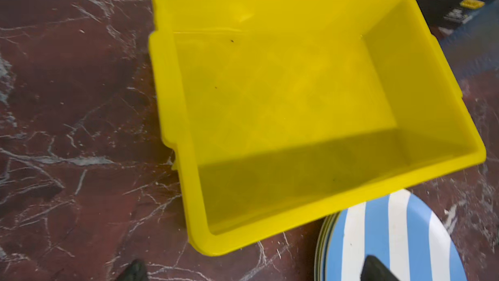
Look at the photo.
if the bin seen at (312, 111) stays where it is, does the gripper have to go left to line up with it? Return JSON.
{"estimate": false}
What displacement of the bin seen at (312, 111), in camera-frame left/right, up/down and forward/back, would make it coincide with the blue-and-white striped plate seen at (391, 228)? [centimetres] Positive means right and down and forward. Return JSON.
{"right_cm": 8.5, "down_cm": 13.2, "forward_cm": -4.3}
